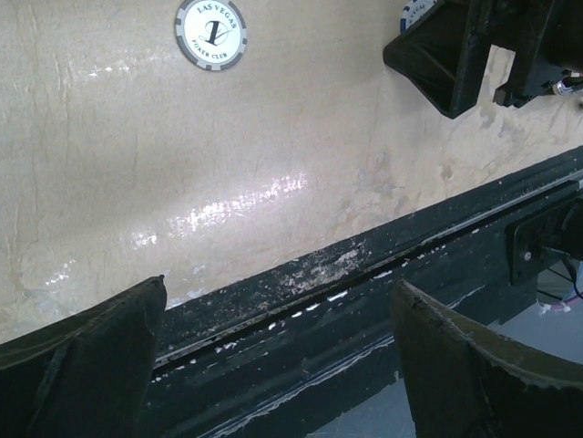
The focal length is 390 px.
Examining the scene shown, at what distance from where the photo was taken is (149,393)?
0.248m

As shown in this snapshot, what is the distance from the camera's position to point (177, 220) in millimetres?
234

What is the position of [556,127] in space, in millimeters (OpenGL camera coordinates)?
(274, 95, -396)

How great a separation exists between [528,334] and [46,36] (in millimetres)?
528

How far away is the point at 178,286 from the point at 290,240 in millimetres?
81

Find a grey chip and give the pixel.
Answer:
(211, 34)

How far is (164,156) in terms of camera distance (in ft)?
0.729

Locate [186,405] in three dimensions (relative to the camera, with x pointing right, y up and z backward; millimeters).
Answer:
(-71, -125, -262)

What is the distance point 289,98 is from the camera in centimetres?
24.9

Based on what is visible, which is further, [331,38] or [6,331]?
[331,38]

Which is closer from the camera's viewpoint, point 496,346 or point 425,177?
point 496,346

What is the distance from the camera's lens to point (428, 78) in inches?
9.70

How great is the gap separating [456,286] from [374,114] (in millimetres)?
189

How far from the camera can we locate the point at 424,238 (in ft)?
1.120

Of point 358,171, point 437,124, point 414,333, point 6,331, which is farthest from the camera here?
point 437,124

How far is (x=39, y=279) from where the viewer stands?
0.207 meters

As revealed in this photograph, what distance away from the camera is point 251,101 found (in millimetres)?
238
